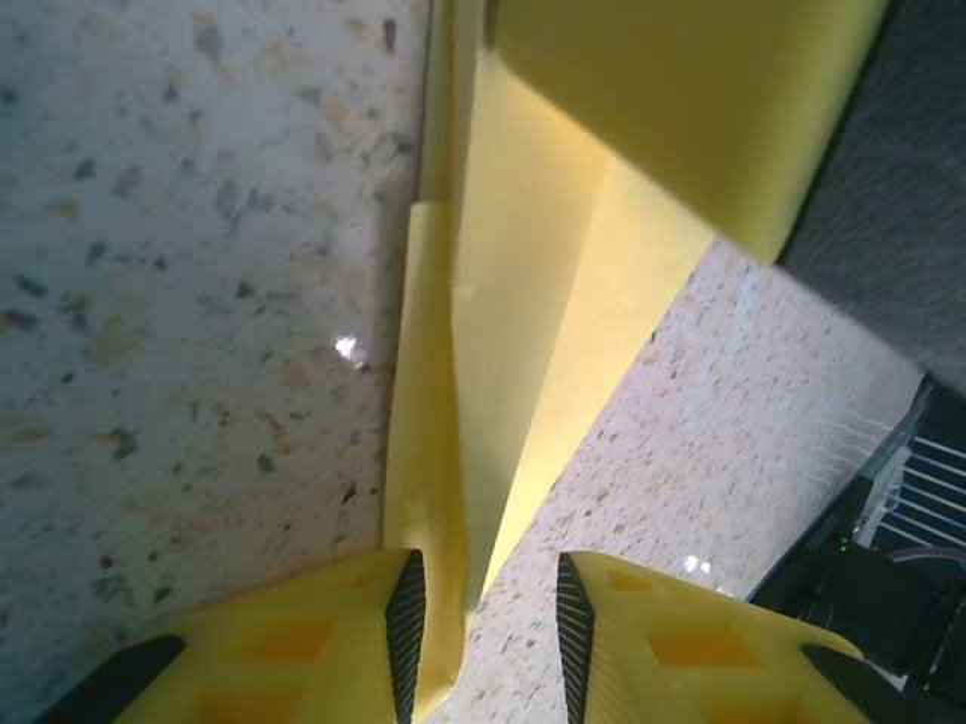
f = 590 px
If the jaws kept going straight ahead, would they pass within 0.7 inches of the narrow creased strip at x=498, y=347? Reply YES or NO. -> NO
